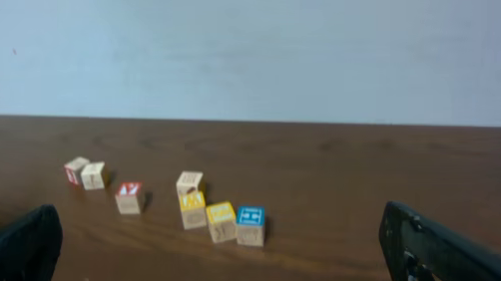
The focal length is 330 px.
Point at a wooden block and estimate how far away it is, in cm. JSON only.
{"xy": [191, 200], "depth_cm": 39.6}
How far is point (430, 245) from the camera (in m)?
0.07
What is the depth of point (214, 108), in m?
0.66
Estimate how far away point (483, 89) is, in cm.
50.8
